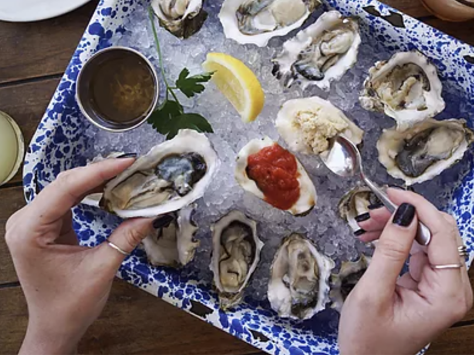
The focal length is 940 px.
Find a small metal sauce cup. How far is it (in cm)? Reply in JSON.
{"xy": [87, 83], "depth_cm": 65.0}
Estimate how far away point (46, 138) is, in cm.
64.8
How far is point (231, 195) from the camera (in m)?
0.688
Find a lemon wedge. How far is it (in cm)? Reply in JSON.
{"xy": [236, 84], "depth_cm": 66.2}
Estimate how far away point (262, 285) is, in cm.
70.0
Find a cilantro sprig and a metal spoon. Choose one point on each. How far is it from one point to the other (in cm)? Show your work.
Cilantro sprig: pixel (171, 103), depth ~ 66.7 cm
Metal spoon: pixel (353, 166), depth ~ 67.3 cm
Gap in the image plane ~ 13.7 cm
Depth gap = 67.3 - 66.7 = 0.6 cm
Distance = sqrt(gap in the image plane**2 + depth gap**2) = sqrt(13.7**2 + 0.6**2) = 13.7 cm
